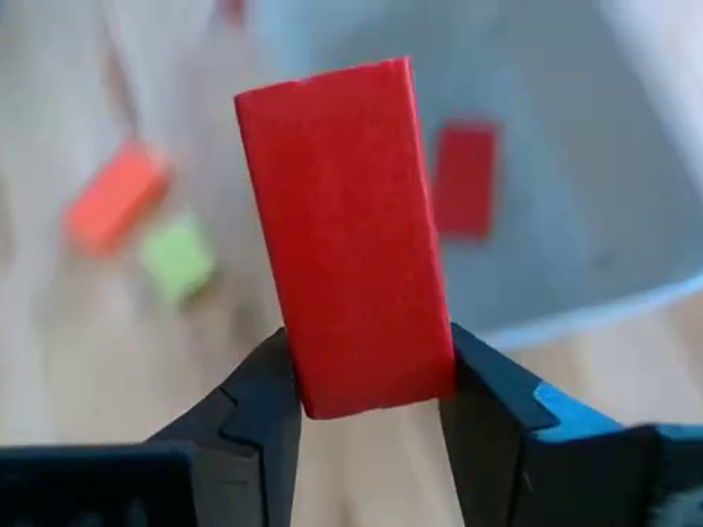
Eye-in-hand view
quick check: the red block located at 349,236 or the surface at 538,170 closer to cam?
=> the red block located at 349,236
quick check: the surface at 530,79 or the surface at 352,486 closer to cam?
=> the surface at 352,486
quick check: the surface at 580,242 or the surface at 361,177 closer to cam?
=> the surface at 361,177
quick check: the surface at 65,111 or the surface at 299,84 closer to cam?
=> the surface at 299,84
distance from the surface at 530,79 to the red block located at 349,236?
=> 0.240 meters
